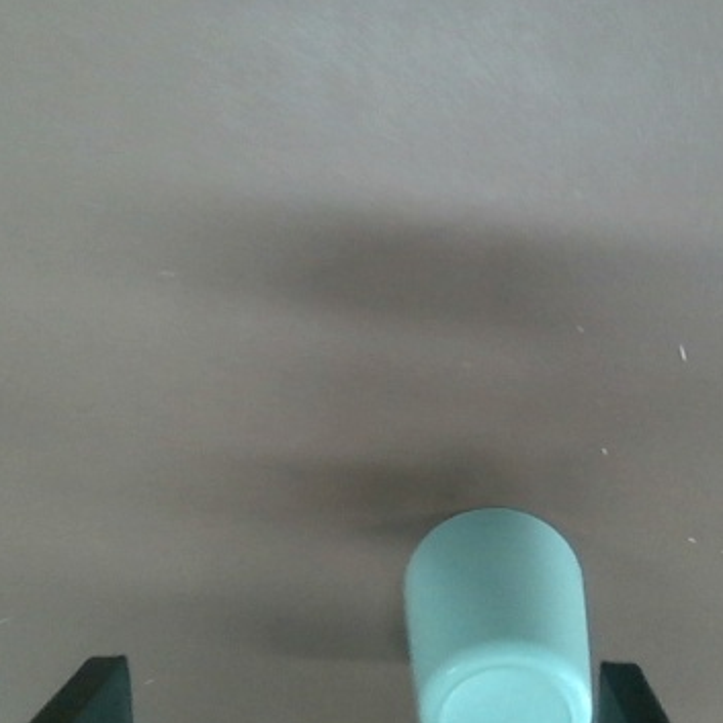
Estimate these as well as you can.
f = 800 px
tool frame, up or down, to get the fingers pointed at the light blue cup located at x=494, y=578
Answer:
down
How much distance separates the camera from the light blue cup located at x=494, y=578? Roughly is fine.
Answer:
approx. 0.28 m
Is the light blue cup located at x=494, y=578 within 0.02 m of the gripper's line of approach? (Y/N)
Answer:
N
